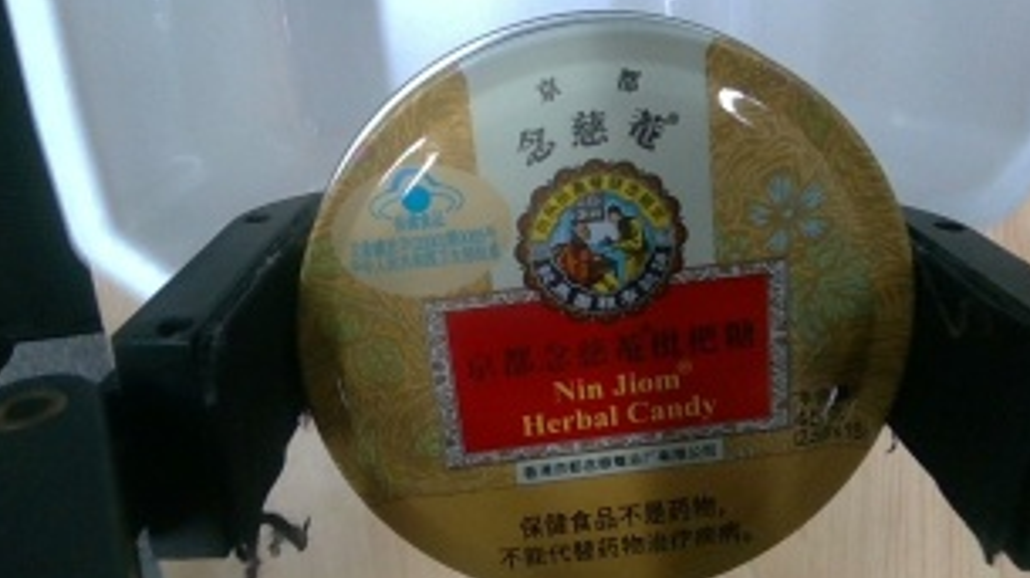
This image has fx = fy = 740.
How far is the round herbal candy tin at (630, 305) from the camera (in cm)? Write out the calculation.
True size ~ 6.8 cm
Edge pixels: (302, 305), (910, 305)
Size in the image = 910 - 302 = 608 px
Distance = focal length * true size / size in the image = 740 * 6.8 / 608 = 8.3 cm
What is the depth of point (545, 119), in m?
0.075
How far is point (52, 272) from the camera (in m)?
0.311
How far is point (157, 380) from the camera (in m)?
0.066
